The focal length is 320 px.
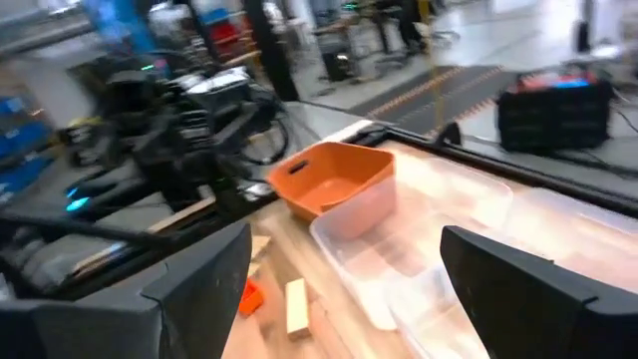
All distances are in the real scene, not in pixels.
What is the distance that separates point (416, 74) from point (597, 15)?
5.826 feet

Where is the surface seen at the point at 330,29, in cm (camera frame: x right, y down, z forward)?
(10.6, -217.4, 463.9)

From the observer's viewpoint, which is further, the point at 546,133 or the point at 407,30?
the point at 407,30

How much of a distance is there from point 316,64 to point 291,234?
4759mm

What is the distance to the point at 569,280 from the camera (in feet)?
0.216

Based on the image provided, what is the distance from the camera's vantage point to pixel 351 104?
154.16 inches

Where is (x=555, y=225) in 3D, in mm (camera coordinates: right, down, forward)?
(271, 52, 374)

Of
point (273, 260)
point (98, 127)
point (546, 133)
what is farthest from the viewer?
point (546, 133)

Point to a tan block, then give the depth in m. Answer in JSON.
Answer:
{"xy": [296, 303], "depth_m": 0.385}

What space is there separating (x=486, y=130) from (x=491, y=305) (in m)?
2.617

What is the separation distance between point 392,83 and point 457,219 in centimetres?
396.1

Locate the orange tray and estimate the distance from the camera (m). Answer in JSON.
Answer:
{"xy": [334, 178], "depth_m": 0.638}

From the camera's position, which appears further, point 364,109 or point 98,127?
point 364,109

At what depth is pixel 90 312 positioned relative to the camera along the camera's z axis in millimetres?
43

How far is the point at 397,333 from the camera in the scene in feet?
1.068

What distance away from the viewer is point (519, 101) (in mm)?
1874

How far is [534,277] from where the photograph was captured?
68mm

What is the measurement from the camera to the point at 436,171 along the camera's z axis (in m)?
0.557

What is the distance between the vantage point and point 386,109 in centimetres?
338.6
